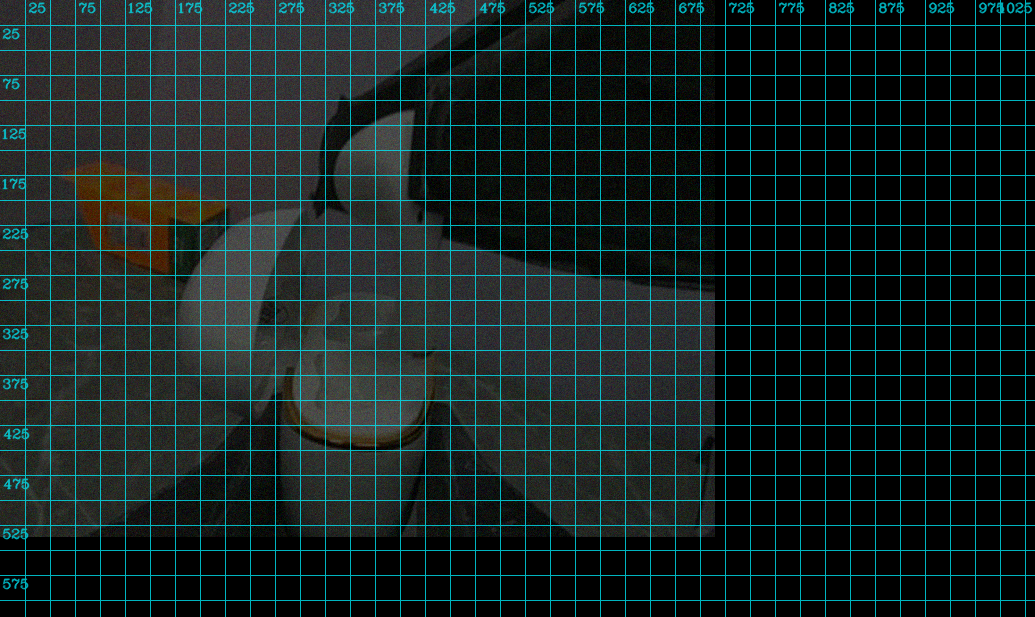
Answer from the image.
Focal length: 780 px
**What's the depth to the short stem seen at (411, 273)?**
It's about 10.1 centimeters away.

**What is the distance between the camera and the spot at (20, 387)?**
About 60.2 centimeters.

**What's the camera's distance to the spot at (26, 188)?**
The camera is 84.1 centimeters from the spot at (26, 188).

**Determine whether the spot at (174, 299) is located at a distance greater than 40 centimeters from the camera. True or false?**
true

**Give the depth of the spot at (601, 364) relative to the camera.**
Close to 76.5 centimeters.

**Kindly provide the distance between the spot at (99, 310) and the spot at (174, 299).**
They're about 7.8 centimeters apart.

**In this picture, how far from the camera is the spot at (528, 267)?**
About 77.3 centimeters from the camera.

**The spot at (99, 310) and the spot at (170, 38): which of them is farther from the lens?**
The spot at (170, 38), by depth.

